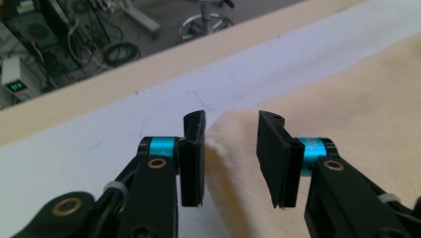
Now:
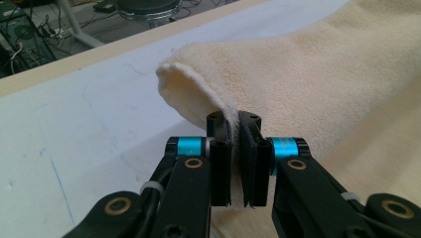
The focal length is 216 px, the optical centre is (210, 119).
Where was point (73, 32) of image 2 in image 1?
[124, 6]
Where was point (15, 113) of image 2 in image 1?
[67, 152]
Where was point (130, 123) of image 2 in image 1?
hidden
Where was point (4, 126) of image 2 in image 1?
[56, 170]
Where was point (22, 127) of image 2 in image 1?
[74, 175]
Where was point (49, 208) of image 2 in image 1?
out of view
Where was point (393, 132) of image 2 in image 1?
out of view
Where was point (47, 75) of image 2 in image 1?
[101, 96]
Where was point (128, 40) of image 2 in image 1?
[192, 51]
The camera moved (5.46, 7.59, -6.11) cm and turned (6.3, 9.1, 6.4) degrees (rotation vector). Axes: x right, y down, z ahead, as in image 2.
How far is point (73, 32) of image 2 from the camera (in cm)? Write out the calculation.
In image 1: (124, 6)
Lens distortion: small
Without the rotation = (124, 6) rotated by (-6.3, -9.1, -6.4) degrees = (75, 39)
Shift in y = 39 - 32 = 7 px, too small to triangulate
Estimated depth: about 156.9 cm
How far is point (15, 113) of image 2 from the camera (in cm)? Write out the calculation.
In image 1: (67, 152)
Lens distortion: small
Without the rotation = (67, 152) rotated by (-6.3, -9.1, -6.4) degrees = (13, 204)
Shift in y = 204 - 113 = 91 px
Pixels from centre = 204 - 119 = 85 px
Depth = (focal length * move down - pixels from centre * move ahead) / shift = (216 * 7.59 - 85 * (-6.11)) / 91 = (1639.44 - (-519.35)) / 91 = 2158.79 / 91 = 23.7 cm
